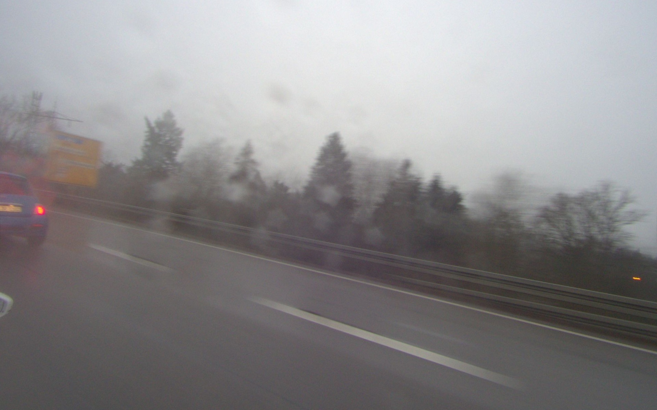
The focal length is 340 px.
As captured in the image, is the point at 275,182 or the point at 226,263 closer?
the point at 226,263

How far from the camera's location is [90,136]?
77.9 feet

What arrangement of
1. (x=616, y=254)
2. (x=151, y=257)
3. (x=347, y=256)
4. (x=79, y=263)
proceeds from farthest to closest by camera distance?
(x=79, y=263), (x=616, y=254), (x=347, y=256), (x=151, y=257)

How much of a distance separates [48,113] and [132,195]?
6.97 metres

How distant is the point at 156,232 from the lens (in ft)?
41.8

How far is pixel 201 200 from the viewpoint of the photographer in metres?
19.7

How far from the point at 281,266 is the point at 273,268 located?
640 millimetres

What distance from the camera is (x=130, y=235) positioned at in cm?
2548

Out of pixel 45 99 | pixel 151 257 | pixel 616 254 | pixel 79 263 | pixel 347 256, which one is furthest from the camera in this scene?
pixel 79 263

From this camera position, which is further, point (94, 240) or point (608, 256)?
point (94, 240)

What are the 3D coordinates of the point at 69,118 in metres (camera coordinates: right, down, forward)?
(-17.51, -6.21, 22.73)

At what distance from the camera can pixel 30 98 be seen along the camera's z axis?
69.4 ft

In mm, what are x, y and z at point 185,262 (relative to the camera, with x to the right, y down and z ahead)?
(-3381, 1088, 7916)

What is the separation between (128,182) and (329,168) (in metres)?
15.5

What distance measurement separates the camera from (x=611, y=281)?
39.6 feet

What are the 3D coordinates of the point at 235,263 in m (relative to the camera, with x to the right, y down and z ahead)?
(-2.45, 1.23, 8.72)

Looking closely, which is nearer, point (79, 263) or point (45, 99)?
point (45, 99)

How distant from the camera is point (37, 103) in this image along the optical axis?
21479 millimetres

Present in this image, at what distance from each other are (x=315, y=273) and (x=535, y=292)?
501cm

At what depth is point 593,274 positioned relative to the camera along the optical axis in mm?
10556

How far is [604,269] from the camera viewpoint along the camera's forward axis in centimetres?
1041

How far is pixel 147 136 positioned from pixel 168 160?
43.9 metres

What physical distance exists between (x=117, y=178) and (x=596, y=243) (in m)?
28.3
